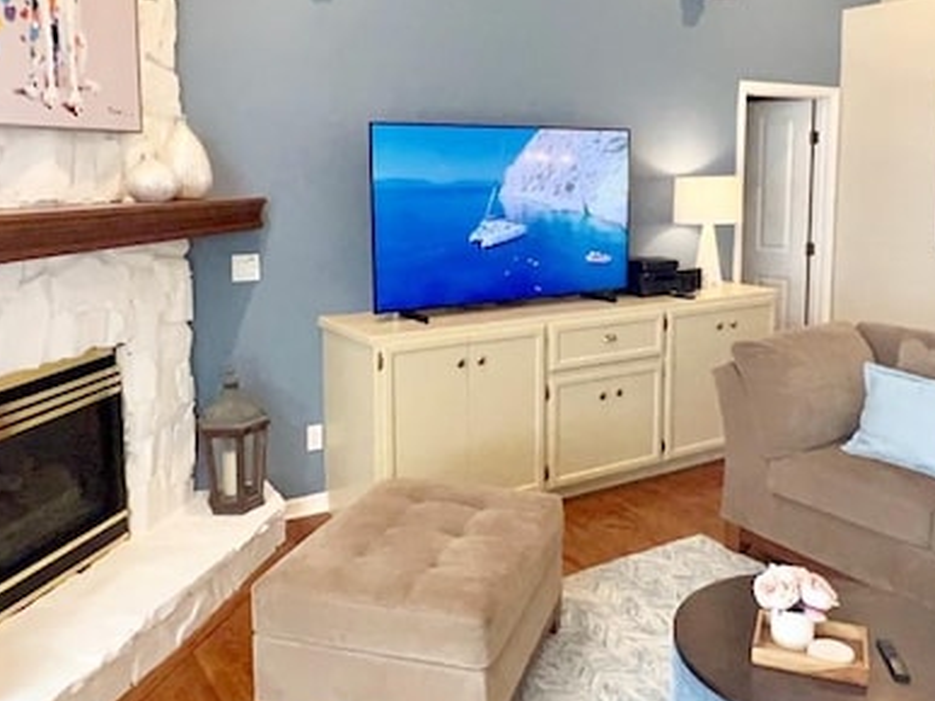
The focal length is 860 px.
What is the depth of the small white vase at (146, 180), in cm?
280.5
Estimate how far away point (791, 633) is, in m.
1.866
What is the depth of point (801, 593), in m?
1.900
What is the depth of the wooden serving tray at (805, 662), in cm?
182.3
